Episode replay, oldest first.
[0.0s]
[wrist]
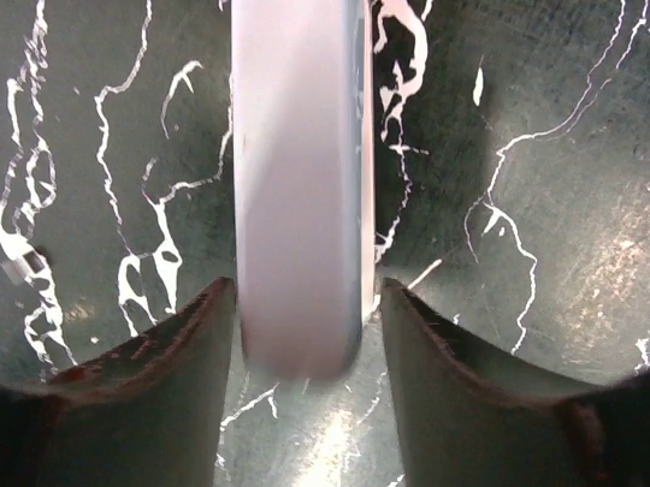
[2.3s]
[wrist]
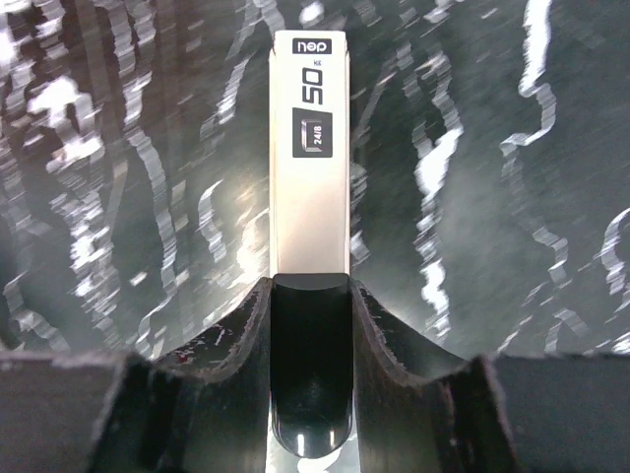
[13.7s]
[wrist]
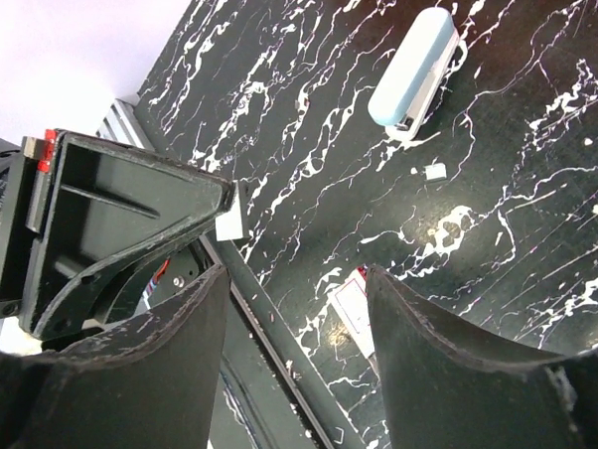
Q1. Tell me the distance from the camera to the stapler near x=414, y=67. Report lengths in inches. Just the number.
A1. 12.0

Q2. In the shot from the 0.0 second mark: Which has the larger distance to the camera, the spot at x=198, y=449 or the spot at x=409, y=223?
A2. spot at x=409, y=223

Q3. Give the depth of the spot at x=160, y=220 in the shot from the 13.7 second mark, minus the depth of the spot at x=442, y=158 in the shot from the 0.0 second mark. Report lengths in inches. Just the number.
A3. 1.0

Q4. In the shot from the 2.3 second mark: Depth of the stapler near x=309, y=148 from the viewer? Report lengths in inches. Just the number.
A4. 5.4

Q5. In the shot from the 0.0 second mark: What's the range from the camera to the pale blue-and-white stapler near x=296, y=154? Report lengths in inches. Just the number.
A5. 4.5

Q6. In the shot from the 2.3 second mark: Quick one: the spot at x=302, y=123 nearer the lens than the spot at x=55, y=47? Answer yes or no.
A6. yes

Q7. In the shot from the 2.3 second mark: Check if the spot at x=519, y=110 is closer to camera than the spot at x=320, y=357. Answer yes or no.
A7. no

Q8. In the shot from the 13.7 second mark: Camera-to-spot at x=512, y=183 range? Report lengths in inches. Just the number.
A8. 11.5

